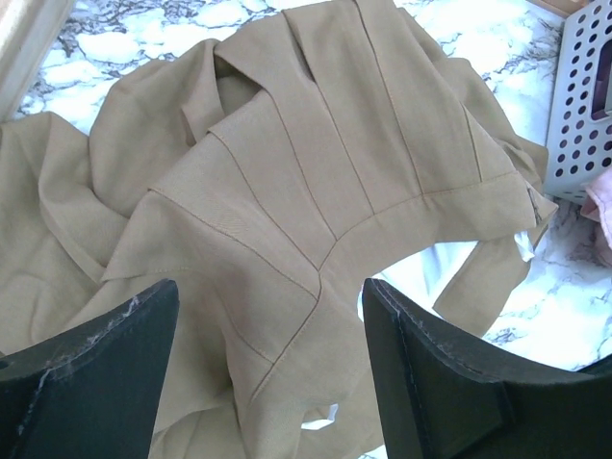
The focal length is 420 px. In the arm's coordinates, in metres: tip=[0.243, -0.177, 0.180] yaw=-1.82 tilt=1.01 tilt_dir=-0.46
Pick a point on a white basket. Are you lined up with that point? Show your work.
White basket: pixel (607, 19)
Going straight down, the gripper lands at: (237, 285)
Gap right in the image: about 0.349 m
Gap up in the image: about 0.238 m
Image right, in the arm's axes = (cos(yaw), sin(yaw)) = (cos(-1.82), sin(-1.82)) = (-0.247, -0.969)
Image up, in the arm's axes = (-sin(yaw), cos(yaw)) = (0.969, -0.247)
Move = gap right * image right + gap up * image up = 0.349 * (-0.247, -0.969) + 0.238 * (0.969, -0.247) = (0.144, -0.397) m
Target = tip + move = (0.243, -0.177) + (0.144, -0.397) = (0.387, -0.574) m
Length of the move = sqrt(0.144^2 + (-0.397)^2) = 0.422 m
Lined up (within 0.02 m)? 0.422 >= 0.02, so no
